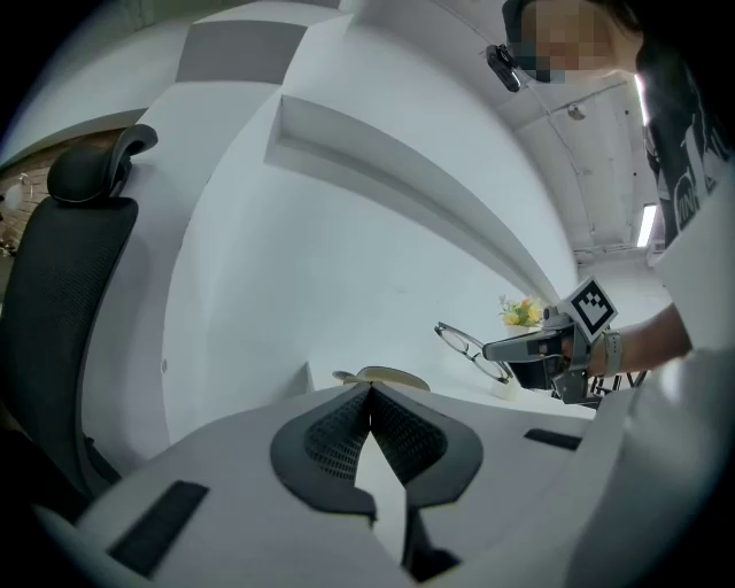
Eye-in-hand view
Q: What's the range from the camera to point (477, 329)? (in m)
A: 0.826 m
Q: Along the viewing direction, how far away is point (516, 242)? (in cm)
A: 80.9 cm
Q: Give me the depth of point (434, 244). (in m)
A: 0.712 m
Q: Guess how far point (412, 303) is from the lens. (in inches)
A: 25.7 in
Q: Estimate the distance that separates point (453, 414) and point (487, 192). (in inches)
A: 36.7 in
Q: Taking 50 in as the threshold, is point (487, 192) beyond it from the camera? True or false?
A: False
